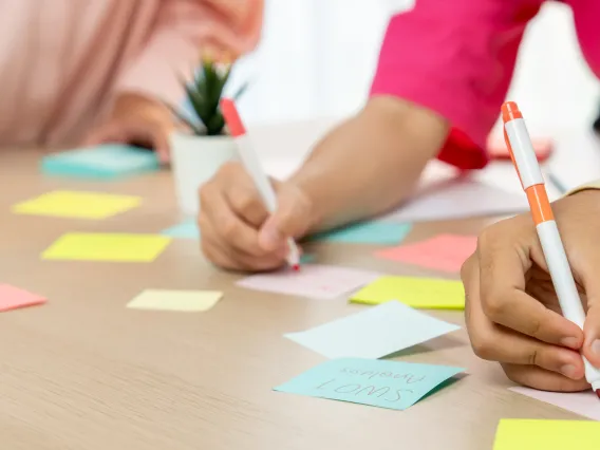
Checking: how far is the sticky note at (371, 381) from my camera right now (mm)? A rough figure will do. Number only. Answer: 642
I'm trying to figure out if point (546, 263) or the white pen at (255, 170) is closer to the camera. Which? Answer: point (546, 263)
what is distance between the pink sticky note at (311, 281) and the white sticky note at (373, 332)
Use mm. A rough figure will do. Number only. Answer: 102
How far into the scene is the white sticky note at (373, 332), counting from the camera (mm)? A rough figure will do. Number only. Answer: 701
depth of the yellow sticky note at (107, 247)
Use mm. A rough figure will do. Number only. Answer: 880
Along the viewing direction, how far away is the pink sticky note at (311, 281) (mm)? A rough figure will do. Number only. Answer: 795
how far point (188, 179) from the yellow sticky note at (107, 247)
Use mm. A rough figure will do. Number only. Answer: 133
